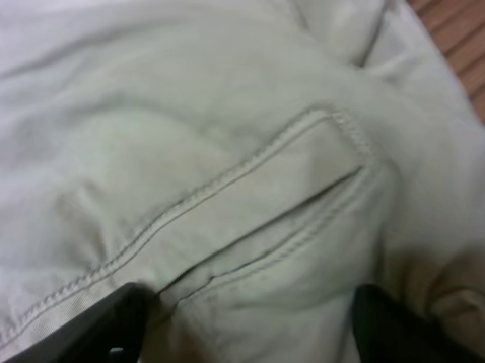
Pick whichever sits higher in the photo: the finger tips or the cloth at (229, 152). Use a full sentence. The cloth at (229, 152) is higher in the photo.
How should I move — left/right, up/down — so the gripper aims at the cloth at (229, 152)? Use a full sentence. Aligning the claw with the cloth at (229, 152) in the end effector's frame takes 0.6 cm to the left and 3.6 cm up.
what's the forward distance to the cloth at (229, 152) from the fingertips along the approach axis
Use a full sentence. Moving straight along its axis, the tool tip reaches the level of the cloth at (229, 152) after 2.8 cm.
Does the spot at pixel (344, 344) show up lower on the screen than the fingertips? Yes.
